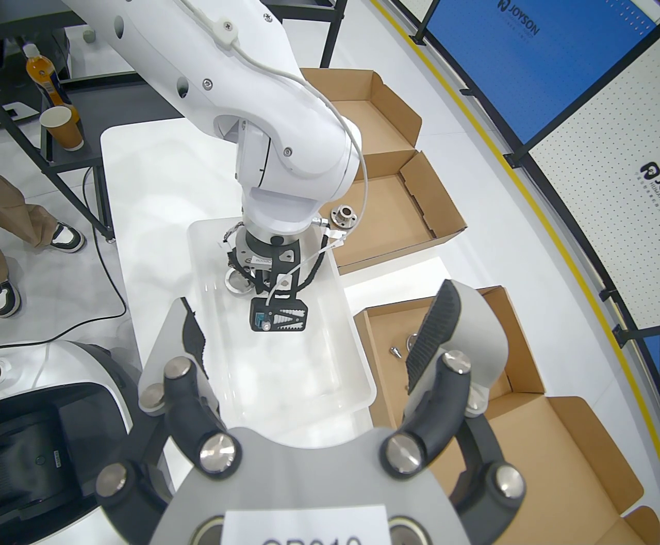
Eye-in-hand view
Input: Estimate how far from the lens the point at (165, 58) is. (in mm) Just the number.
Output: 143
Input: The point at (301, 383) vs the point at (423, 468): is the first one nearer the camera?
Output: no
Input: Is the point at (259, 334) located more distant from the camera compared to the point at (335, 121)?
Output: yes
